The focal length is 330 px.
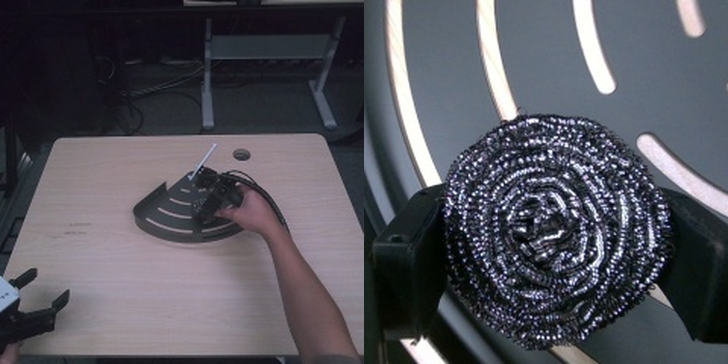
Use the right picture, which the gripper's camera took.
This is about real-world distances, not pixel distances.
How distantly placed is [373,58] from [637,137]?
0.117 m

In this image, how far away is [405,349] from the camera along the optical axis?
0.381 feet

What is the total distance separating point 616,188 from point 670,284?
1.19 inches

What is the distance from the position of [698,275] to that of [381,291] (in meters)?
0.068

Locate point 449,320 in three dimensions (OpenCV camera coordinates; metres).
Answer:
(-0.038, 0.054, 0.125)

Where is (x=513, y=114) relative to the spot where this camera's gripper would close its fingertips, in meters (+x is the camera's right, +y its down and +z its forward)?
(-0.012, -0.034, 0.022)

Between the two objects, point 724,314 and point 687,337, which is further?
point 687,337

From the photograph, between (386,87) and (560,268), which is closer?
(560,268)

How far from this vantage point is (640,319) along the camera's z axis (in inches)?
5.12

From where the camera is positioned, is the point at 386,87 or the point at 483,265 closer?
the point at 483,265

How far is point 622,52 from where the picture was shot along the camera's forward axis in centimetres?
13.6

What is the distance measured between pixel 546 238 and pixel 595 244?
0.037 feet

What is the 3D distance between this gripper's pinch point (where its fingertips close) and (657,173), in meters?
0.050

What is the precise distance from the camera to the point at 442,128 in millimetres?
135

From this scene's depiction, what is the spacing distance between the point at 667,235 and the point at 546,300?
0.109ft

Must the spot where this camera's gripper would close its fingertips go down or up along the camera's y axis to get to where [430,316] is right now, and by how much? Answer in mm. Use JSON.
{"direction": "down", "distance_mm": 25}

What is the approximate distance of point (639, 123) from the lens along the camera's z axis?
0.134 meters

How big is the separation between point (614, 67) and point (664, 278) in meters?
0.085

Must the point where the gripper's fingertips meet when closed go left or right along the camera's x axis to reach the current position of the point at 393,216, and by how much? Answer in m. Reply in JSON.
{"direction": "left", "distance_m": 0.062}

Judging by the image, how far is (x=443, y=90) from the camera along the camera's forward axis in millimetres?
136

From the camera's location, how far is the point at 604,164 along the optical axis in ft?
0.257

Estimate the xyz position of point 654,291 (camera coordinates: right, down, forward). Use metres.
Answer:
(0.041, 0.042, 0.130)

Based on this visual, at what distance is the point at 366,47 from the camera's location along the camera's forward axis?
0.137m

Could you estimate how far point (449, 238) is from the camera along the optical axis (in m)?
0.079

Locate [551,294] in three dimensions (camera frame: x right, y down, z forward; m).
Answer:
(0.001, 0.026, 0.076)
